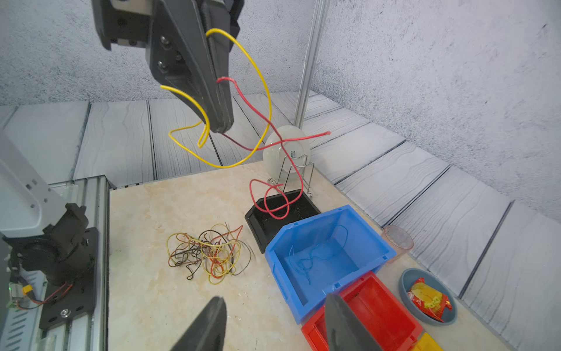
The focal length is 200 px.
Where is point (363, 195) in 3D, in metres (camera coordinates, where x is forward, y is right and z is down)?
(0.672, 0.299, 0.027)

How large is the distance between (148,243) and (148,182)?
0.737 feet

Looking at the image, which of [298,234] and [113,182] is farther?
[113,182]

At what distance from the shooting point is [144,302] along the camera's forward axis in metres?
0.384

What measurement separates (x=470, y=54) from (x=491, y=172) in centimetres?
22.8

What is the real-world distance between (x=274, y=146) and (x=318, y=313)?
0.408 m

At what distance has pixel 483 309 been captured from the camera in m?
0.458

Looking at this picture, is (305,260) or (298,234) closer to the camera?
(298,234)

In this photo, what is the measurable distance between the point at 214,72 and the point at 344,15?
2.137 ft

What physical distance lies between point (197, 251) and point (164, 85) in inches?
15.00

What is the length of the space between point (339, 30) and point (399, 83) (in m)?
0.264

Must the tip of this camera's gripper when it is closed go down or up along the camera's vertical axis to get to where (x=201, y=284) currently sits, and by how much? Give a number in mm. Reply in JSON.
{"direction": "down", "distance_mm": 144}

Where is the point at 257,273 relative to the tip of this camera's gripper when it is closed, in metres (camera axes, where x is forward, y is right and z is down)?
(0.362, -0.046, 0.137)

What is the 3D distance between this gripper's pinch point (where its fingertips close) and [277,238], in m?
0.339

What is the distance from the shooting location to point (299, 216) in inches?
23.64

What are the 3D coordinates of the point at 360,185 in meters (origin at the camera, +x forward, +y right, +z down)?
(0.679, 0.288, -0.004)

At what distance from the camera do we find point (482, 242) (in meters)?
0.441

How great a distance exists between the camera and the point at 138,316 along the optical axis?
36.7 cm

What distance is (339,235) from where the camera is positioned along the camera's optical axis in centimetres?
53.5

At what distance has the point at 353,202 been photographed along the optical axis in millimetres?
704

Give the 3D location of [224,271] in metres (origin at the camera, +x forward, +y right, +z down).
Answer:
(0.447, -0.118, 0.180)

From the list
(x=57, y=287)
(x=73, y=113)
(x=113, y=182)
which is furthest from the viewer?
(x=113, y=182)

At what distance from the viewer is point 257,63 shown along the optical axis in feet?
2.114

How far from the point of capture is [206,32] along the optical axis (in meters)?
0.139

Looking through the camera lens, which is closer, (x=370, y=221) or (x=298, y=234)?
(x=298, y=234)

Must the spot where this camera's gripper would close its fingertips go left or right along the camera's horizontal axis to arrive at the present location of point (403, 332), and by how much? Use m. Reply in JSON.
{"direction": "right", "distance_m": 0.238}

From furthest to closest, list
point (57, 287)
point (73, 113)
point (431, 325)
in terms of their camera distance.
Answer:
point (73, 113), point (431, 325), point (57, 287)
